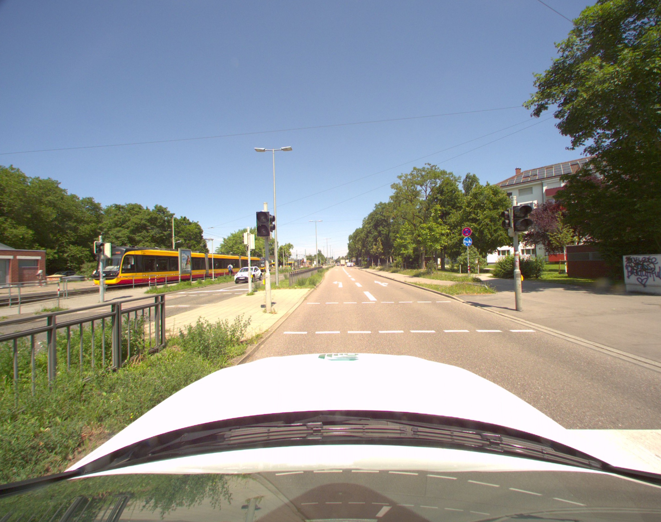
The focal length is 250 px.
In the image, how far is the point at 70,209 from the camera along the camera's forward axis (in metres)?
60.6

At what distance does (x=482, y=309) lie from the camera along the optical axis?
776cm

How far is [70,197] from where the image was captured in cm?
6469

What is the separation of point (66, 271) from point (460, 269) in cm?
8811

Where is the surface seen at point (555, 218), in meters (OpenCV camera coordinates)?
(23.96, -4.42, 26.85)

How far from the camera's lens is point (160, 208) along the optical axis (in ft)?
176

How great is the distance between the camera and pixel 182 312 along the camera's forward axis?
25.9 feet

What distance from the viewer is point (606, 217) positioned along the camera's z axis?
1090 centimetres

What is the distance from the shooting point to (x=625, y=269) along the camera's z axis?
9.40m

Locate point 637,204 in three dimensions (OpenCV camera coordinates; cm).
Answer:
(1174, -213, 961)

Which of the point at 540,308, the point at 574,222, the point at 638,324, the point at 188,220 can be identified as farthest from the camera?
the point at 188,220

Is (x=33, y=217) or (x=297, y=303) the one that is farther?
(x=33, y=217)

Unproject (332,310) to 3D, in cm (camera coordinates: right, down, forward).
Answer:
(-10, 162, 801)

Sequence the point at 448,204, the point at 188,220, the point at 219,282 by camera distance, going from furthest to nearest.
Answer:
1. the point at 188,220
2. the point at 448,204
3. the point at 219,282

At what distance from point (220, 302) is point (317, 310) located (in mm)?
4683

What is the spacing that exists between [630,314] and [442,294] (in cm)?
559

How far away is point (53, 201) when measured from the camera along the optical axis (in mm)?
56130

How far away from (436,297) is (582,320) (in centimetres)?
478

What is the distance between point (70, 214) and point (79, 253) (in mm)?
9519

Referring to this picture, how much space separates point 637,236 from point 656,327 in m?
9.28

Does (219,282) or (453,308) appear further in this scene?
(219,282)

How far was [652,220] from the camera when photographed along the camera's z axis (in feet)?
30.9

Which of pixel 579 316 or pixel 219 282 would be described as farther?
pixel 219 282
